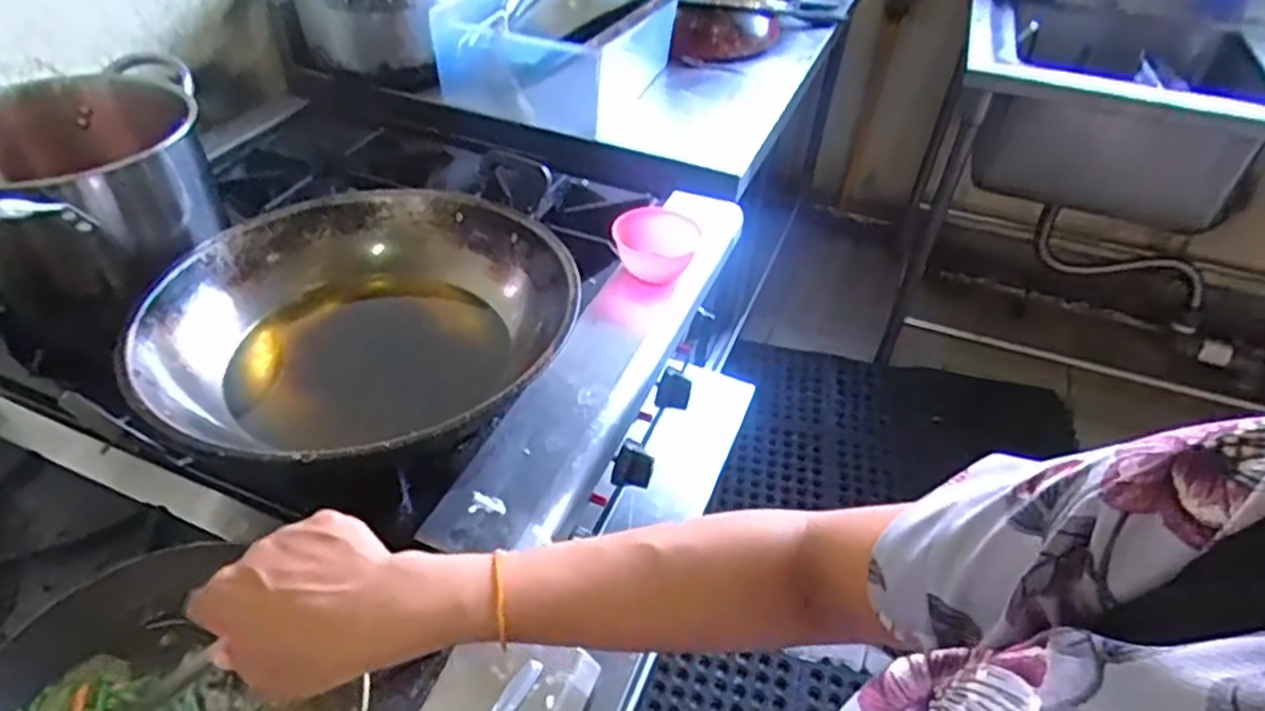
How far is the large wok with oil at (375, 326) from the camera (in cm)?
69.3
